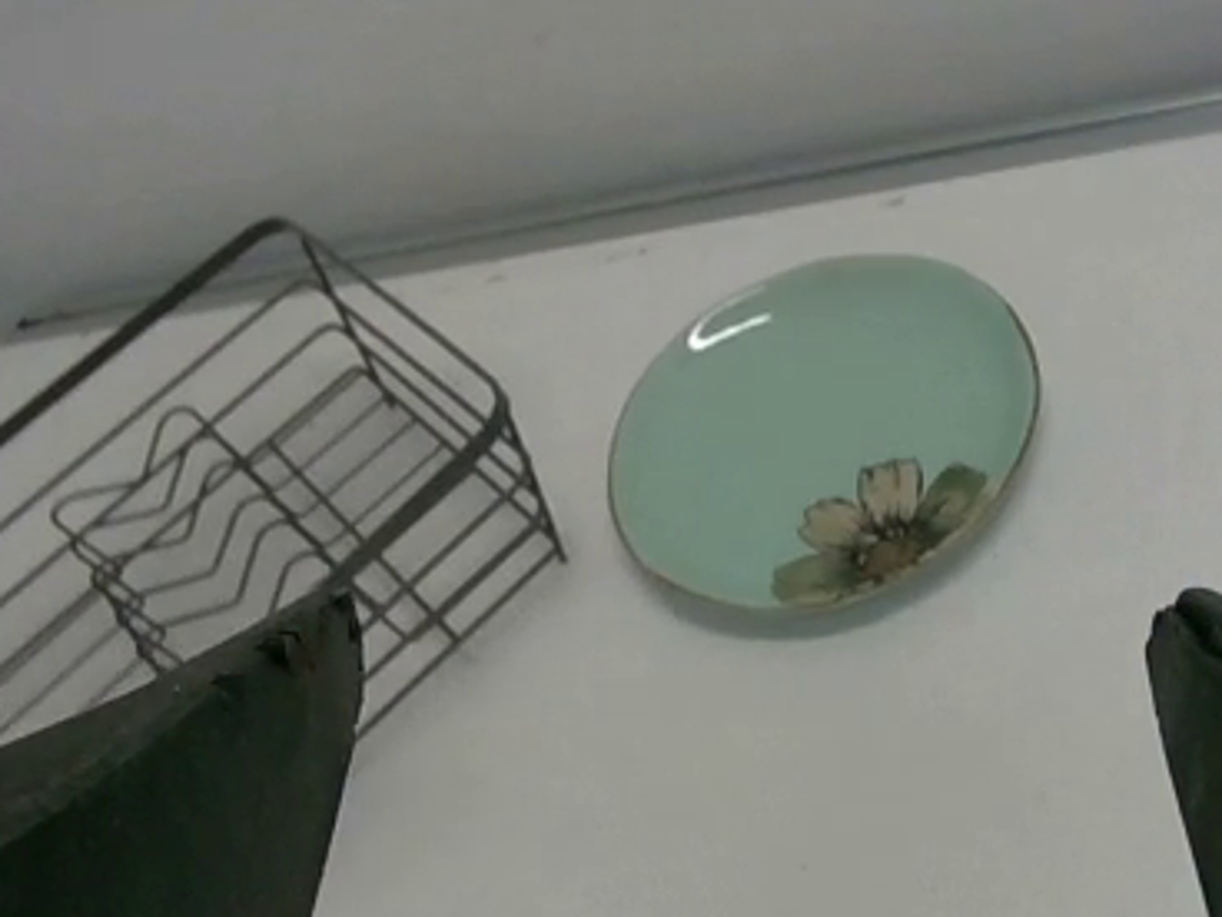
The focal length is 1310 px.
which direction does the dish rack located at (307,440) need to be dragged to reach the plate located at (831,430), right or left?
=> right
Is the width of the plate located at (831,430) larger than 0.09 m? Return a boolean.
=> True
